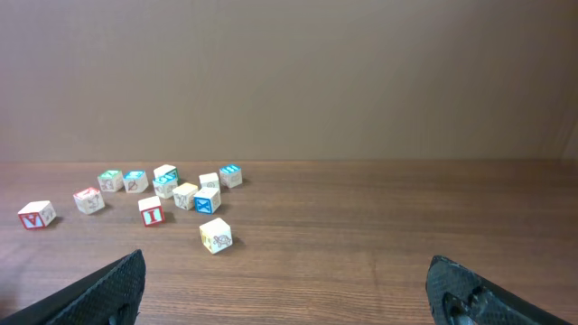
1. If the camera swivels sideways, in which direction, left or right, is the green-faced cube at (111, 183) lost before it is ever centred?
right
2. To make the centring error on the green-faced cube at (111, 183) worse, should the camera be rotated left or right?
right
